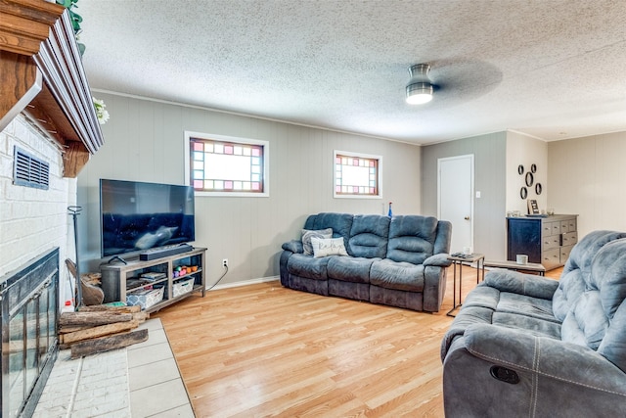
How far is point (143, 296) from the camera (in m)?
3.018
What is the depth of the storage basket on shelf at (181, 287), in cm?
350.4
